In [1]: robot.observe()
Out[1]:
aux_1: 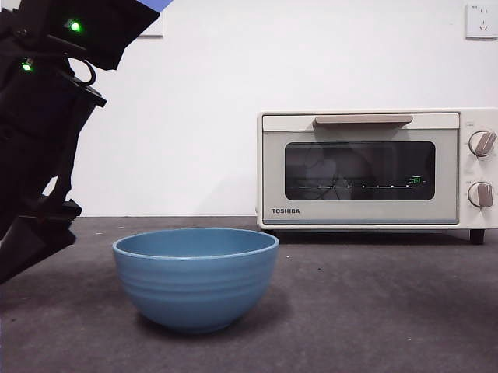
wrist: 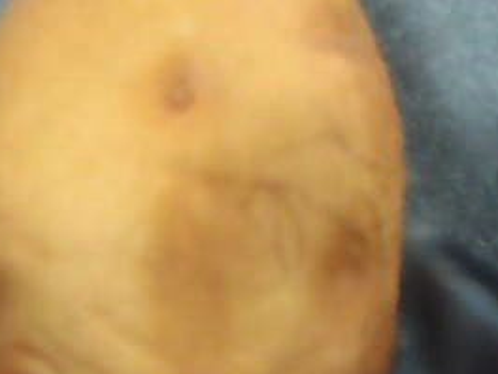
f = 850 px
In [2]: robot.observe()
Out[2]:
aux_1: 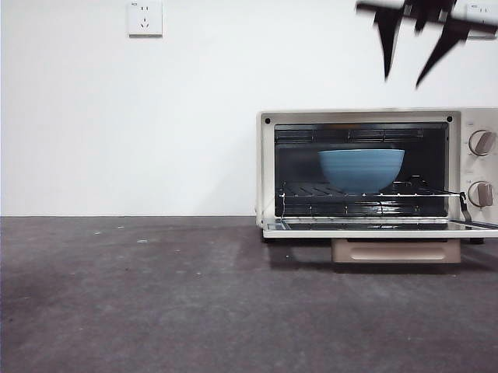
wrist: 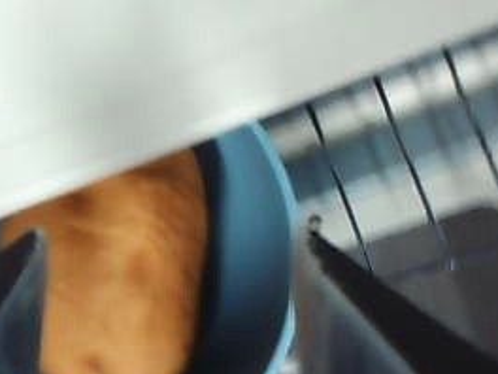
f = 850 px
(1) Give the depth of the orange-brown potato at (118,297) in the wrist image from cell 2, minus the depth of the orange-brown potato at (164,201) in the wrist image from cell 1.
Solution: 15.3 cm
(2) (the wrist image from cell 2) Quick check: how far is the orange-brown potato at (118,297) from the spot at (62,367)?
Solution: 2.6 cm
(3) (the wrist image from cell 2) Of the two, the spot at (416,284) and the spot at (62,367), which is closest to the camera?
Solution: the spot at (62,367)
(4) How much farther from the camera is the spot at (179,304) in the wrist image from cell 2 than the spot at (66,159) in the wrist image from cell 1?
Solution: 15.9 cm
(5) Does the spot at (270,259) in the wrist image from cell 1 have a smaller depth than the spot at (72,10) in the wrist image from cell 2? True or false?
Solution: true
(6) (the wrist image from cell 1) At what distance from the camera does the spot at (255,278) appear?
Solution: 8.9 cm
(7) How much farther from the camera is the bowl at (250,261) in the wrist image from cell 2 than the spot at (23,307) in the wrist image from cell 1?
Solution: 17.7 cm
